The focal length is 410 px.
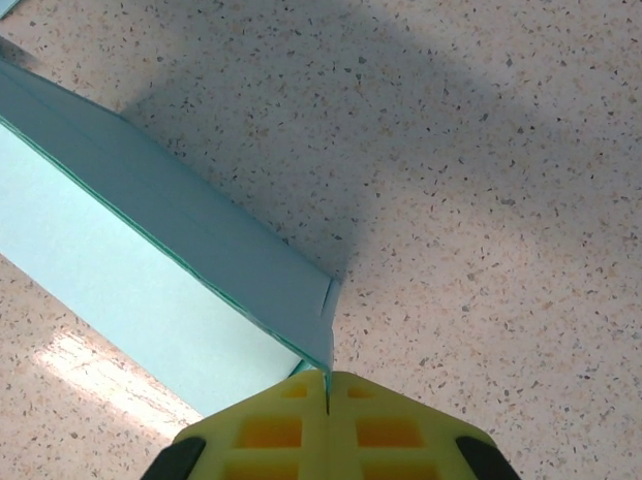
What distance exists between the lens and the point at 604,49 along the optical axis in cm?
21.1

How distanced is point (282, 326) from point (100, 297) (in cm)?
5.7

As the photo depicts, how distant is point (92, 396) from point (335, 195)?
0.577ft

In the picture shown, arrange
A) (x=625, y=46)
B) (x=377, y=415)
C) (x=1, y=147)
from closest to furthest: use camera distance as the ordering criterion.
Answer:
(x=377, y=415) → (x=1, y=147) → (x=625, y=46)

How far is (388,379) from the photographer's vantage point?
0.218 meters

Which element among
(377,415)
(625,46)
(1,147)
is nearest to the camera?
(377,415)

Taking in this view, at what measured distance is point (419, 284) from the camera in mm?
217

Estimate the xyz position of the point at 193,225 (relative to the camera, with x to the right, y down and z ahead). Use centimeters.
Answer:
(-4.2, -0.5, 13.6)

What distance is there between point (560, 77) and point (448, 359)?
0.530 ft

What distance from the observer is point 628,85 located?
211mm

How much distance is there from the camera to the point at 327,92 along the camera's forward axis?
0.713 ft

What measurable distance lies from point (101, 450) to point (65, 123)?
18.5cm

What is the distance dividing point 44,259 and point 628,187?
10.37 inches

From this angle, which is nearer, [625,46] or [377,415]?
[377,415]

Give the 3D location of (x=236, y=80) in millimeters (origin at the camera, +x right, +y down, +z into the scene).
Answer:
(-46, -87, 219)

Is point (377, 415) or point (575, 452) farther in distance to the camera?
point (575, 452)

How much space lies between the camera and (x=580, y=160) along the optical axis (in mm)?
212

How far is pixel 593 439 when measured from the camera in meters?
0.214

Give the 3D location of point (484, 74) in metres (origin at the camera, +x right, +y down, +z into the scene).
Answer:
(0.087, -0.088, 0.214)

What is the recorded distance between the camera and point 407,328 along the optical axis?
0.712 feet

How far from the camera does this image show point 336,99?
8.55 inches

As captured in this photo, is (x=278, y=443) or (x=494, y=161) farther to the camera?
(x=494, y=161)
